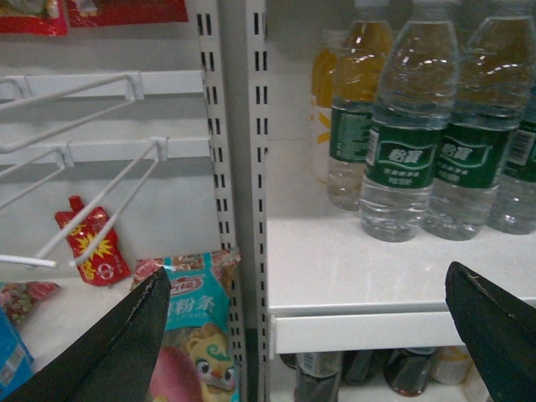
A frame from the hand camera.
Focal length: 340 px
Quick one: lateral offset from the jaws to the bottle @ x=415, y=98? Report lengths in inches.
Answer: 4.1 inches right or so.
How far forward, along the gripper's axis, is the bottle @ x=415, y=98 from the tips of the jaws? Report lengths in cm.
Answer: That'd be 20.4 centimeters.
